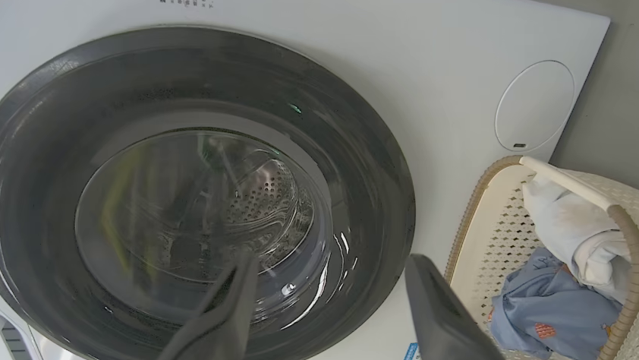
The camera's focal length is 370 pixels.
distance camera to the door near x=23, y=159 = 13.3 in
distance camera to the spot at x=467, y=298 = 20.1 in
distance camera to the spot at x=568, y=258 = 14.0 in
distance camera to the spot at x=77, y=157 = 14.3 in
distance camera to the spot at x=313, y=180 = 16.8 in
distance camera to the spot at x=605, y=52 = 17.2 in
